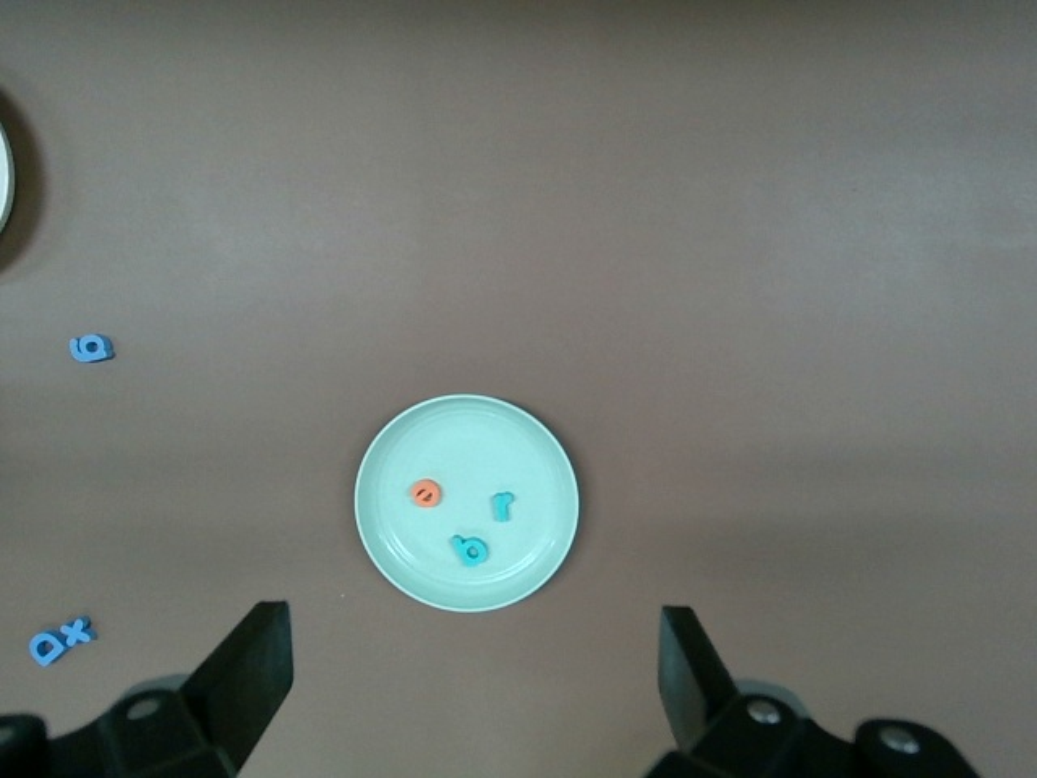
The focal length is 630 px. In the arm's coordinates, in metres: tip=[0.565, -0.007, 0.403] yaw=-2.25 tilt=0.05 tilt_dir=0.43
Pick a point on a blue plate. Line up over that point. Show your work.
Blue plate: at (488, 543)
Where the gripper would land: (527, 419)
Gap right in the picture ≈ -0.038 m
Gap up in the picture ≈ -0.117 m
Picture right, in the arm's axes = (cos(yaw), sin(yaw)) = (cos(-2.25), sin(-2.25)) = (-0.628, -0.778)
Picture up, in the arm's axes = (-sin(yaw), cos(yaw)) = (0.778, -0.628)
Move = gap right × picture right + gap up × picture up = -0.038 × (-0.628, -0.778) + (-0.117) × (0.778, -0.628) = (-0.067, 0.103) m
Goal = tip + move = (0.565, -0.007) + (-0.067, 0.103) = (0.498, 0.096) m
Distance to move = √((-0.067)² + 0.103²) = 0.123 m
Lined up before the move (within 0.02 m)? 0.123 ≥ 0.02, so no
